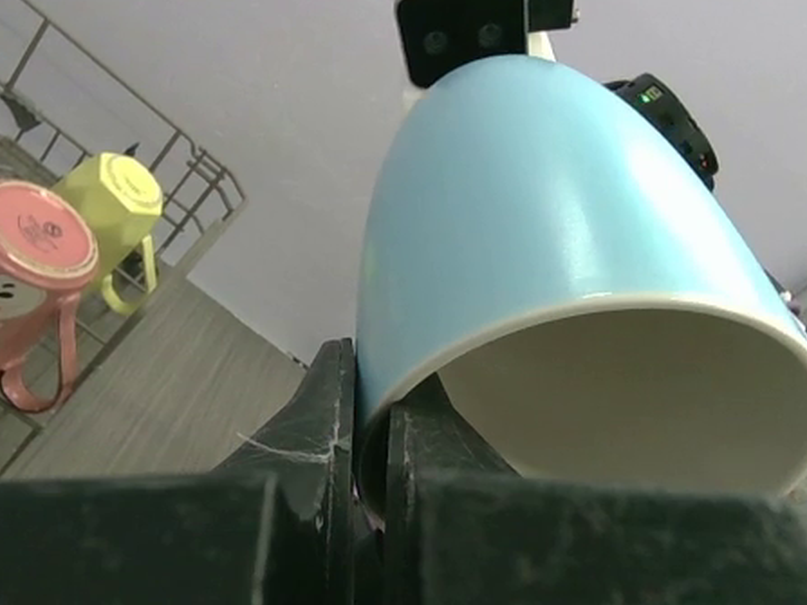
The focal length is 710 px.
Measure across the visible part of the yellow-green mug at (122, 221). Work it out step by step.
True size ≈ 11.9 cm
Opposite edges: (93, 157), (153, 290)
Apparent size = sqrt((153 - 93)^2 + (290 - 157)^2) = 146 px
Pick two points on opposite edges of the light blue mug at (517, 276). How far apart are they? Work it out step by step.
True size ≈ 7.1 cm
Opposite edges: (361, 280), (762, 271)
Apparent size = sqrt((762 - 361)^2 + (280 - 271)^2) = 401 px
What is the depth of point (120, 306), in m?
0.604
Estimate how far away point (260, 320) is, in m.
0.858
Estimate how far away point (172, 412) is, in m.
0.619
